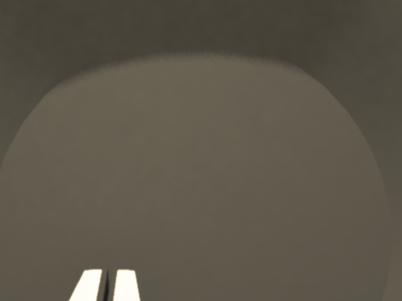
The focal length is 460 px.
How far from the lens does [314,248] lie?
0.368 feet

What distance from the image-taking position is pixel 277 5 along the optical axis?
0.11 meters

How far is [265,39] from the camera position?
112 millimetres

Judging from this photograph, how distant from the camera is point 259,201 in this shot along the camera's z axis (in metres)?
0.11

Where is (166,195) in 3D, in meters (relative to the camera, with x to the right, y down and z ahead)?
(-0.008, 0.011, 0.109)

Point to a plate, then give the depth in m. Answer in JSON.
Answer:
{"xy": [166, 140], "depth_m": 0.109}

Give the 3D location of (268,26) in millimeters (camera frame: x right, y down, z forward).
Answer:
(16, -30, 111)

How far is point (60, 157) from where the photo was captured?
106mm

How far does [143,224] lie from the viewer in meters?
0.11

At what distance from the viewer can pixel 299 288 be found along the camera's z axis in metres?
0.11

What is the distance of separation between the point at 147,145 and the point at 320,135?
4.2 cm

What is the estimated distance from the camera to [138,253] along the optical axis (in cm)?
10.7
